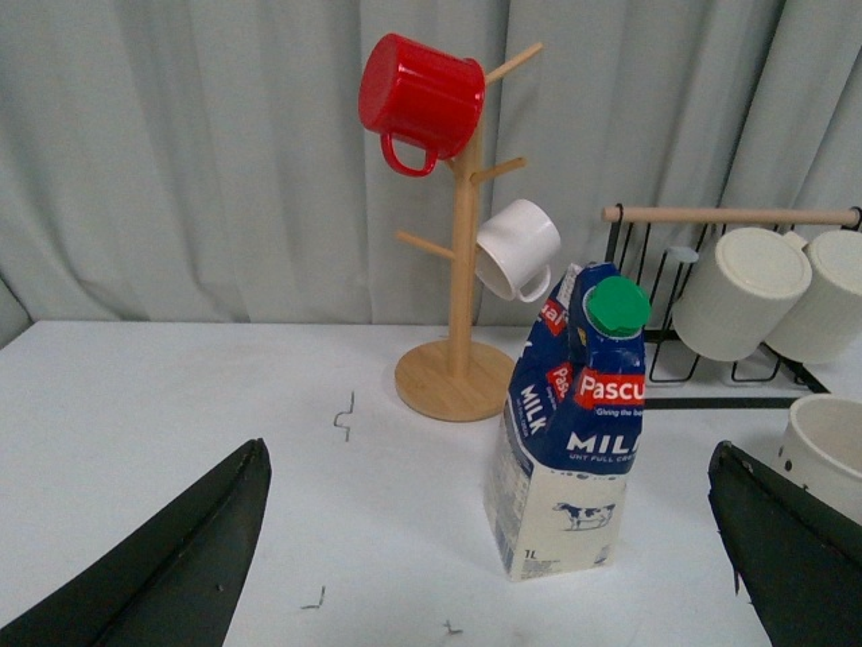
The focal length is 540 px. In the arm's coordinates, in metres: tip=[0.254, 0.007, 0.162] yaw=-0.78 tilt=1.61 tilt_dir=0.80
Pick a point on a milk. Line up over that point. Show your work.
Milk: pixel (573, 460)
Going straight down, the gripper lands: below the picture
Error right in the picture ~ 0.073 m
Error up in the picture ~ 0.148 m
Picture right, in the arm's axes = (cos(yaw), sin(yaw)) = (cos(-0.78), sin(-0.78)) = (0.711, -0.703)
Picture up, in the arm's axes = (-sin(yaw), cos(yaw)) = (0.703, 0.711)
Move = error right * picture right + error up * picture up = 0.073 * (0.711, -0.703) + 0.148 * (0.703, 0.711) = (0.156, 0.054) m
Target = tip + move = (0.254, 0.007) + (0.156, 0.054) = (0.410, 0.061) m
Distance to move = sqrt(0.156**2 + 0.054**2) = 0.165 m
Lined up to begin with (within 0.02 m)? 0.165 >= 0.02, so no
